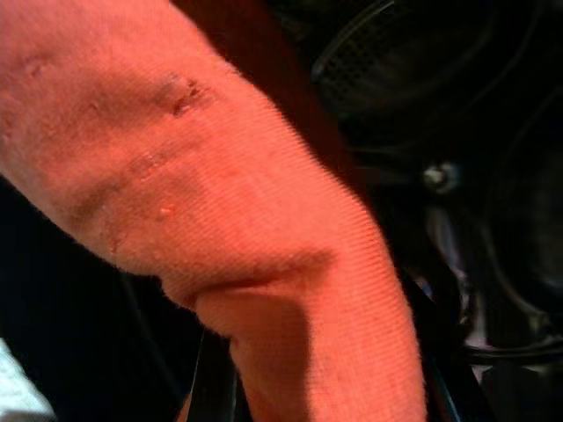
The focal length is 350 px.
Q1. Report the depth value at the point at (58,344). Report lengths in cm. Answer in JSON.
A1. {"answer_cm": 19.3}

Q2. Estimate depth: the point at (42,227). Report lengths in cm. Answer in JSON.
A2. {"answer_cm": 18.2}

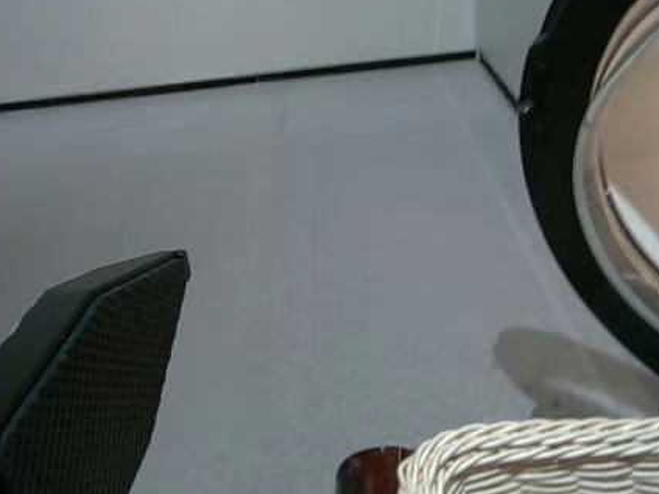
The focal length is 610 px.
Q3. Report the depth value at the point at (52,128). Report lengths in cm. Answer in JSON.
A3. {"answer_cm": 172.0}

Q4. Estimate depth: the point at (98,35). Report lengths in cm. Answer in JSON.
A4. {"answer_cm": 180.4}

